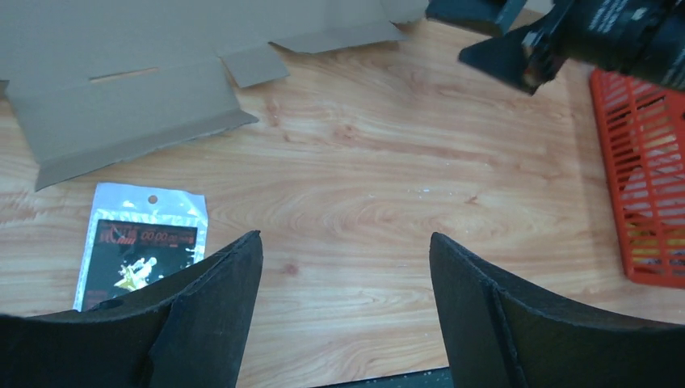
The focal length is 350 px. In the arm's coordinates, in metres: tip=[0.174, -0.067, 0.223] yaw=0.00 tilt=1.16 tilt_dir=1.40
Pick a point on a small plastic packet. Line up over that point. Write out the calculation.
Small plastic packet: at (146, 238)
Where the gripper would land: (264, 261)
Error right in the image ≈ -0.106 m
Error up in the image ≈ 0.017 m
Image right, in the arm's axes = (cos(yaw), sin(yaw)) = (cos(0.00), sin(0.00)) = (1.000, 0.000)
Image up, in the arm's axes = (-sin(yaw), cos(yaw)) = (0.000, 1.000)
Move = error right · image right + error up · image up = -0.106 · (1.000, 0.000) + 0.017 · (0.000, 1.000) = (-0.106, 0.017) m
New position = tip + move = (0.174, -0.067) + (-0.106, 0.017) = (0.068, -0.050) m
Distance to move = √((-0.106)² + 0.017²) = 0.107 m
Lined up to begin with (within 0.02 m)? 0.107 ≥ 0.02, so no
